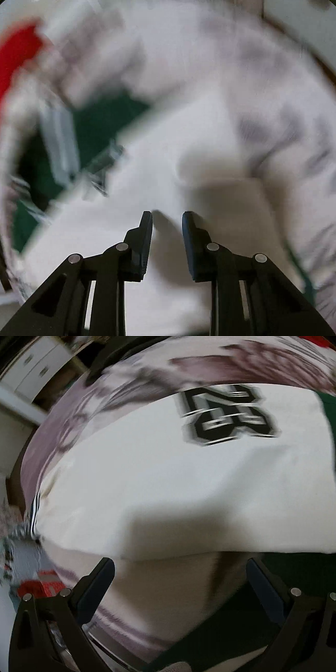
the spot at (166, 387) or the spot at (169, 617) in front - the spot at (169, 617)
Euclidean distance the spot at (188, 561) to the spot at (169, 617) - 7 cm
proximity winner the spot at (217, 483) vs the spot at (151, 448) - the spot at (217, 483)
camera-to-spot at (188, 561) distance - 14 cm
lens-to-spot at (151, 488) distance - 15 cm
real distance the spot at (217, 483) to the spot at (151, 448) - 7 cm
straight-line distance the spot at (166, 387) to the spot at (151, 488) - 21 cm
